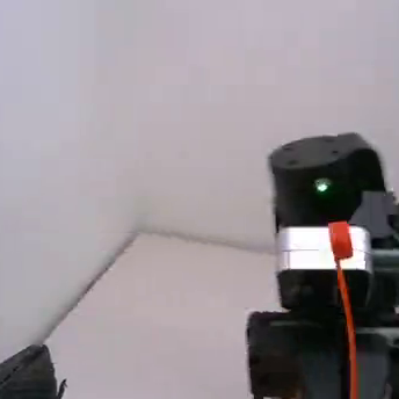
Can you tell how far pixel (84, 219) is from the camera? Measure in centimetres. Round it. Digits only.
86
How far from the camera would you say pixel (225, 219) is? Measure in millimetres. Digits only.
1053
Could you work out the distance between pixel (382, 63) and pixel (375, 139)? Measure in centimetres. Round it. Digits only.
15
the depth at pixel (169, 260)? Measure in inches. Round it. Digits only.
40
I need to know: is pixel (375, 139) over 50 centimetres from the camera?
Yes
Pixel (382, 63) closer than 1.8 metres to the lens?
Yes
